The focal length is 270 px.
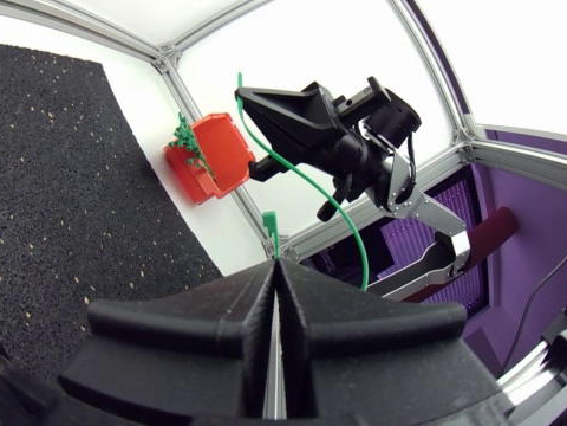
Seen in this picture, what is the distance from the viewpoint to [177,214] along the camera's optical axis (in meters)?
0.408

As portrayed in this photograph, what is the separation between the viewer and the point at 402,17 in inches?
24.41

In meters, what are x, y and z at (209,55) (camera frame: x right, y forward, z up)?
(-0.218, 0.673, 0.464)

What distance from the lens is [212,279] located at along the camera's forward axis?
0.411 metres

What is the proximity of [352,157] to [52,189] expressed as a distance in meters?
0.303

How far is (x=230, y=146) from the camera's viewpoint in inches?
25.31

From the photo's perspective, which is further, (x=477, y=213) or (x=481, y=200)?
(x=477, y=213)

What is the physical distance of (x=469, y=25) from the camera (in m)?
0.435

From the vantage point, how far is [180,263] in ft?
1.158

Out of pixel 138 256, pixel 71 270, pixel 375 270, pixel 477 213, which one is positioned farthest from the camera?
pixel 477 213

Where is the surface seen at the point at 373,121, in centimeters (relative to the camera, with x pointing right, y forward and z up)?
(10.3, 27.8, 10.2)

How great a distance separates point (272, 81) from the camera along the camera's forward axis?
705mm

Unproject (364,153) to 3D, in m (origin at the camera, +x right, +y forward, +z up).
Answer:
(0.085, 0.267, 0.061)

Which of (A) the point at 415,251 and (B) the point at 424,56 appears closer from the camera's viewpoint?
(B) the point at 424,56

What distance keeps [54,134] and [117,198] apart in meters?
0.113

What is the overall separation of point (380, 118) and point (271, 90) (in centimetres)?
13.9

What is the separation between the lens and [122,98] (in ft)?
1.298

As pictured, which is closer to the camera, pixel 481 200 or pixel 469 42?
pixel 469 42

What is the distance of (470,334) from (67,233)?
13.319ft

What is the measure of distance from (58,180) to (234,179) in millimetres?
369

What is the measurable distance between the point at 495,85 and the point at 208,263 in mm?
811

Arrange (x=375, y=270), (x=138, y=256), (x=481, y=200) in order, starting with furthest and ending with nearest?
(x=481, y=200) > (x=375, y=270) > (x=138, y=256)

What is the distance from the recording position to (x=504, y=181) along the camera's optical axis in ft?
6.672
